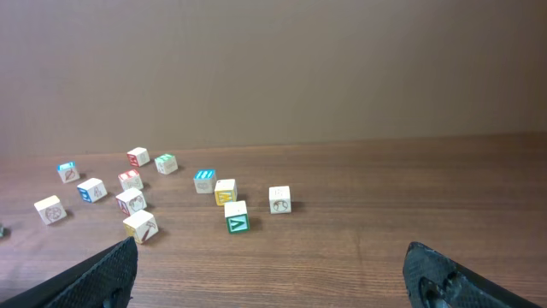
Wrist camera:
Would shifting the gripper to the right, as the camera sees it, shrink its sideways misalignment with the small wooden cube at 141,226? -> No.
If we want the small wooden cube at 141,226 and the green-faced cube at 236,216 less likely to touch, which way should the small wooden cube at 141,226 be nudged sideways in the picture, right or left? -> Left.
